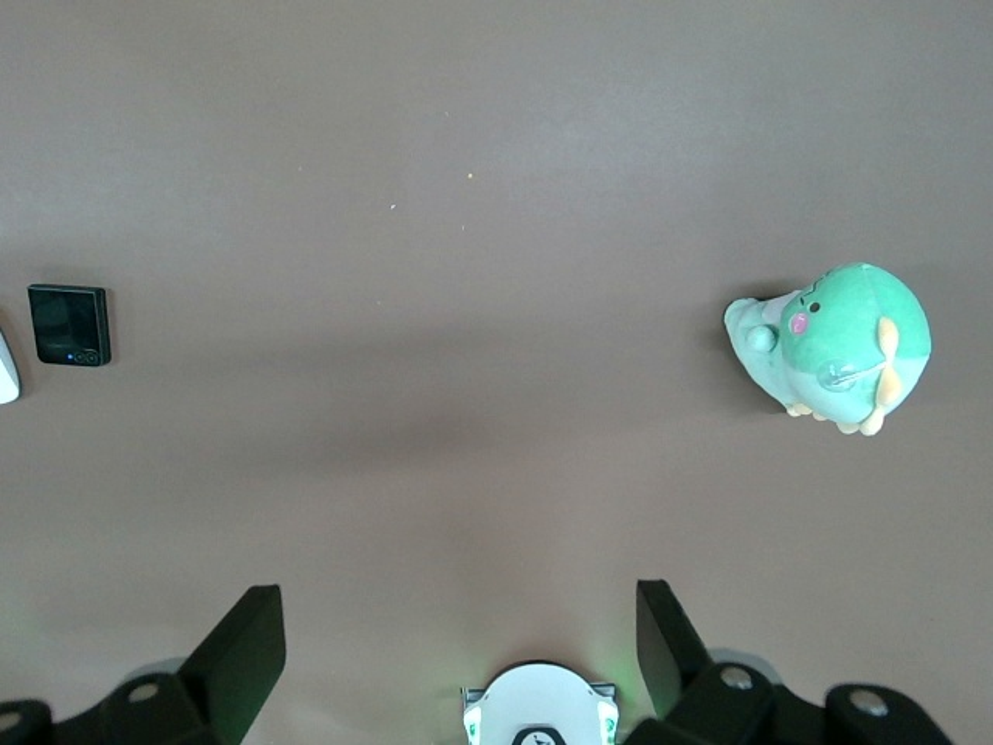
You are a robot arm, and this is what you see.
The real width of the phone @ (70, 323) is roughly 7.9cm.
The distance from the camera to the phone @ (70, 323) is 62.7cm.
